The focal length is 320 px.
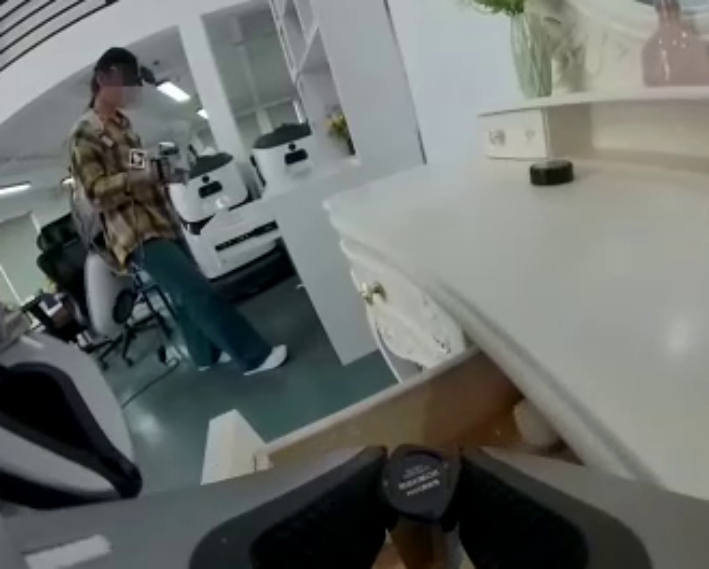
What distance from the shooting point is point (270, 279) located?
2666 millimetres

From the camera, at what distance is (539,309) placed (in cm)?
14.5

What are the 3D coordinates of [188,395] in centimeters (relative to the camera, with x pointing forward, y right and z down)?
(173.1, -93.1, 60.0)

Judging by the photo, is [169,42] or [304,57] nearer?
[304,57]

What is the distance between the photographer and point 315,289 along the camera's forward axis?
128.9cm

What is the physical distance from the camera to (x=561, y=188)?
28.6 cm

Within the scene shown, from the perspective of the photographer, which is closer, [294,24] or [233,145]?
[294,24]

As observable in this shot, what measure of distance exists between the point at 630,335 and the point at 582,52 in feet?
1.670

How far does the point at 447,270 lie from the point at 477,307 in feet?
0.173

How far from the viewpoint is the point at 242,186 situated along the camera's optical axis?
2474mm

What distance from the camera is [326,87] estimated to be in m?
1.564

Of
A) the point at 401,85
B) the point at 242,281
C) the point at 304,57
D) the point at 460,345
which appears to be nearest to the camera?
the point at 460,345

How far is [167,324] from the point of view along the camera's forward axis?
8.898ft

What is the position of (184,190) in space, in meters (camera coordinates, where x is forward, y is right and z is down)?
(2.228, -1.219, -0.649)

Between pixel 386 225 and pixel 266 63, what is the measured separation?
155.38 inches

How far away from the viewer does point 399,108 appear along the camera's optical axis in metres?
1.096

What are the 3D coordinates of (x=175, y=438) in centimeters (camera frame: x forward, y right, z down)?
(144.7, -87.8, 72.1)

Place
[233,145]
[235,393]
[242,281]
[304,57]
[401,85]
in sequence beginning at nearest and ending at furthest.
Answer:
[401,85] → [304,57] → [235,393] → [242,281] → [233,145]

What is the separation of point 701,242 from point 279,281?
106.01 inches

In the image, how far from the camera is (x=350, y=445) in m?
0.217

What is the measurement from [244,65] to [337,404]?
368.8 centimetres

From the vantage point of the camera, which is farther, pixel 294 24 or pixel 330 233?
pixel 294 24

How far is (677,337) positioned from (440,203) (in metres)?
0.297
